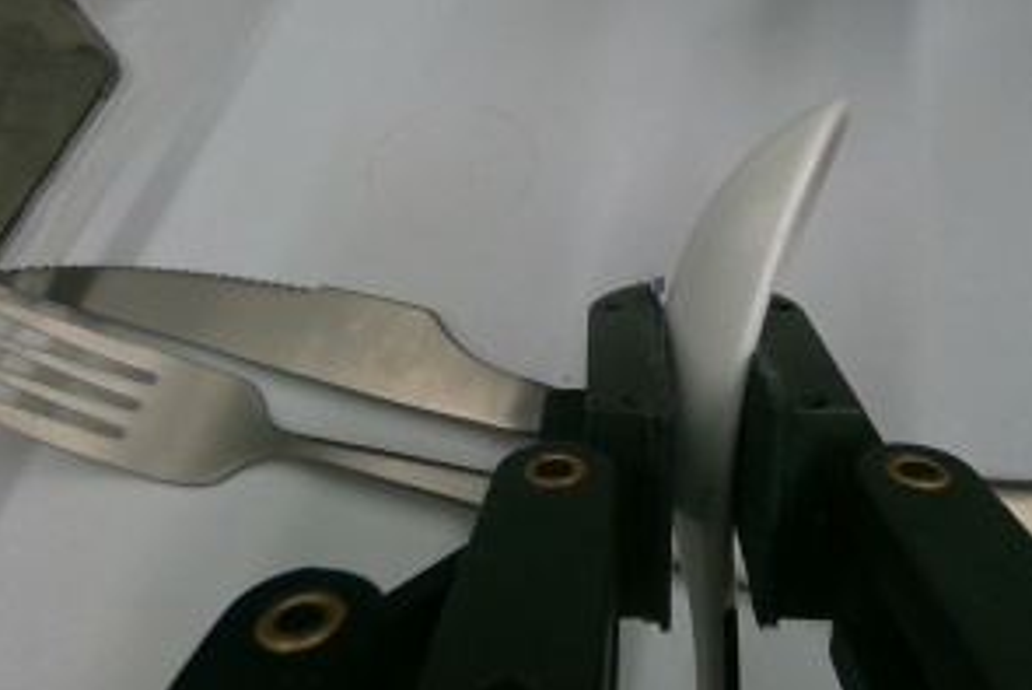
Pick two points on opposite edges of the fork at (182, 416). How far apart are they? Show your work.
Actual size ≈ 2.4 cm
Opposite edges: (162, 482), (198, 365)
Size in the image = sqrt((198 - 162)^2 + (482 - 365)^2) = 122 px
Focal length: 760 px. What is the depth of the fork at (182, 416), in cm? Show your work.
Distance from the camera = focal length * actual size / size in the image = 760 * 2.4 / 122 = 15.0 cm
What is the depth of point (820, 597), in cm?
7.6
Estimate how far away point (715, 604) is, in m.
0.086
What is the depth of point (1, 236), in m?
0.168
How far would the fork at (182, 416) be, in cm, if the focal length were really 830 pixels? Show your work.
Distance from the camera = focal length * actual size / size in the image = 830 * 2.4 / 122 = 16.3 cm
